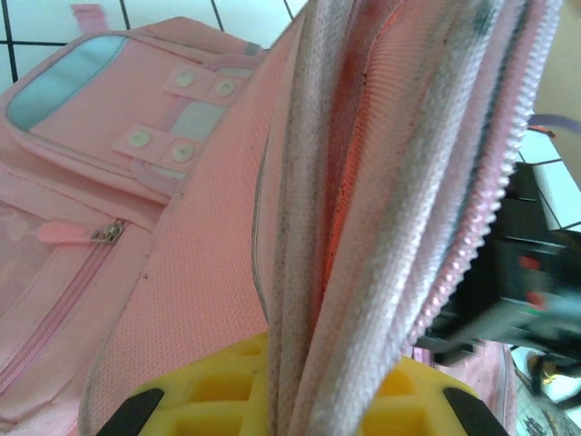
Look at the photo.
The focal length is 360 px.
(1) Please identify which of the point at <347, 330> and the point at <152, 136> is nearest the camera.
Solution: the point at <347, 330>
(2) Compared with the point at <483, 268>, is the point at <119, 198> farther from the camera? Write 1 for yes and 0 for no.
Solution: 1
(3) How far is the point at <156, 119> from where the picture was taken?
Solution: ~30.6 cm
